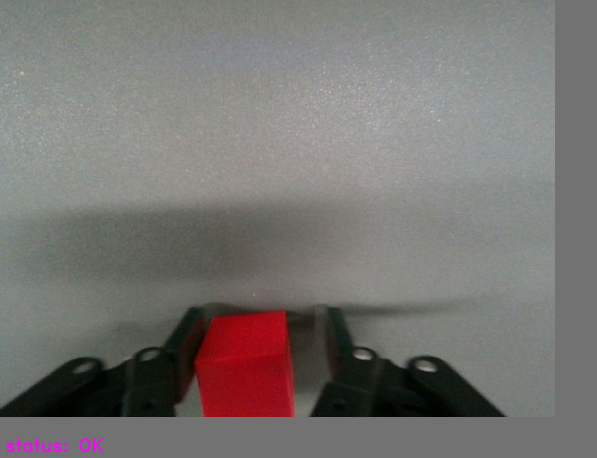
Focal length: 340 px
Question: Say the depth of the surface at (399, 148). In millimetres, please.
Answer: 149 mm

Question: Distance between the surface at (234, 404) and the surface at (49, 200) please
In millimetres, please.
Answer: 119 mm

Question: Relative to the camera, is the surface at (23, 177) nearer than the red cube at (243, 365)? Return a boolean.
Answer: false

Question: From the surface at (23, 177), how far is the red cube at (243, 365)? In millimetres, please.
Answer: 126 mm

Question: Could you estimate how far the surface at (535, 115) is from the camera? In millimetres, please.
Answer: 148 mm

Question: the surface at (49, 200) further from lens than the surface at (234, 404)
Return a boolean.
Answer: true

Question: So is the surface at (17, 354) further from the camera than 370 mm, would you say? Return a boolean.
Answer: false

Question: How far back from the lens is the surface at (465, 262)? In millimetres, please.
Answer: 157 mm

